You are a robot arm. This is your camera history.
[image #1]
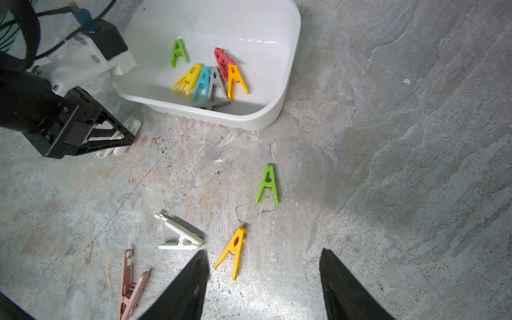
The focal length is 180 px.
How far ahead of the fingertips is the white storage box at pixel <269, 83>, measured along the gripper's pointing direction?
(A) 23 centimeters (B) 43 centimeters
(A) 23 centimeters

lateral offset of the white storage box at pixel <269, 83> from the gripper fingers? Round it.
Right: 1 centimeter

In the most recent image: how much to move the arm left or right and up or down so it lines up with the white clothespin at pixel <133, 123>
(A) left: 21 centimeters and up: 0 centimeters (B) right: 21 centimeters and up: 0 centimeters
(A) left: 21 centimeters and up: 0 centimeters

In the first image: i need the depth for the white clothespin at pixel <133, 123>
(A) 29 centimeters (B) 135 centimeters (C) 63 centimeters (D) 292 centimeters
(A) 29 centimeters

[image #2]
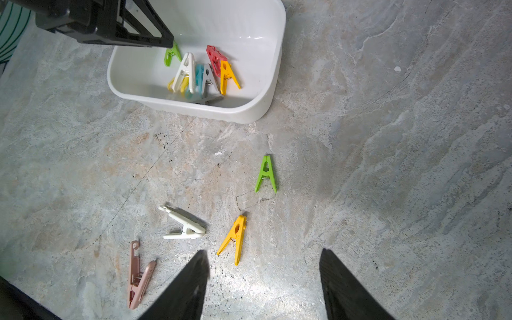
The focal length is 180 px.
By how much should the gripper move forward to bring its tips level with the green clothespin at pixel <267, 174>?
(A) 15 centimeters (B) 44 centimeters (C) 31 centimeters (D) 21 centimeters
(A) 15 centimeters

